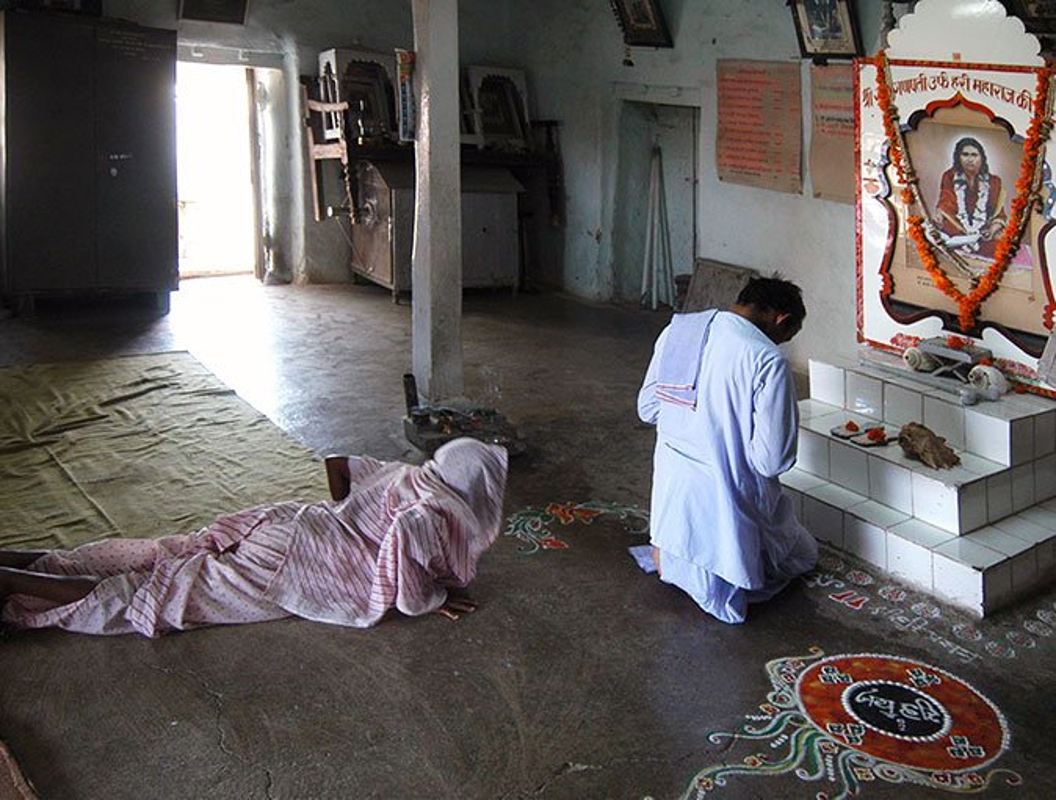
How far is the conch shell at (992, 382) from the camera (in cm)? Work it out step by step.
Edge pixels: (972, 368), (1005, 395)
True span ≈ 20.1 cm
Span in the image = √((1005 − 972)² + (395 − 368)²) = 43 px
Focal length ≈ 1140 px
Distance from the camera = focal length × true span ÷ span in the image = 1140 × 20.1 ÷ 43 = 532.9 cm
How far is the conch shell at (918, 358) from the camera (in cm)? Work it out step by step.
Edge pixels: (904, 351), (935, 369)
True span ≈ 18.2 cm
Span in the image = √((935 − 904)² + (369 − 351)²) = 36 px
Distance from the camera = focal length × true span ÷ span in the image = 1140 × 18.2 ÷ 36 = 576.3 cm
